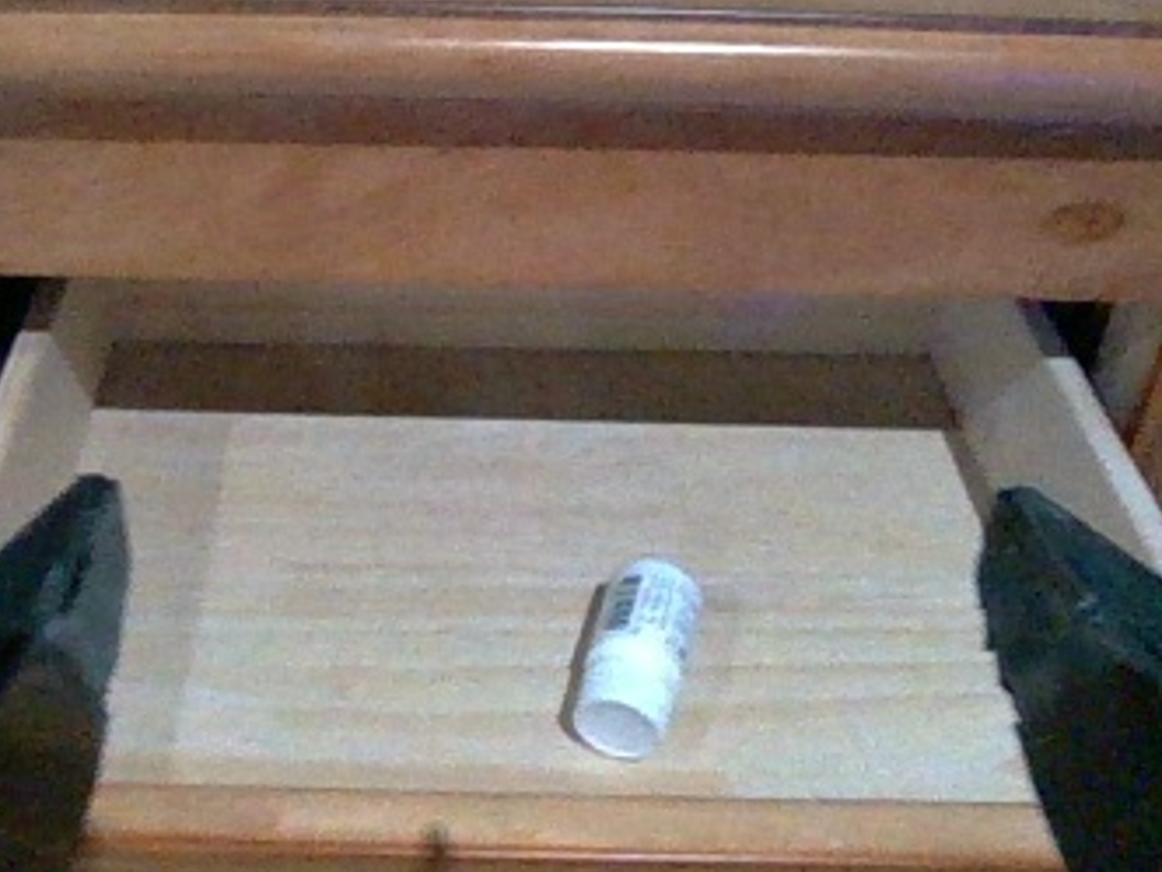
The distance from the camera to the bottle is four hundred eighteen millimetres.
A grasp on the bottle requires a jaw opening of about twenty-eight millimetres.
The object referred to as the bottle is roughly sixty-one millimetres long.
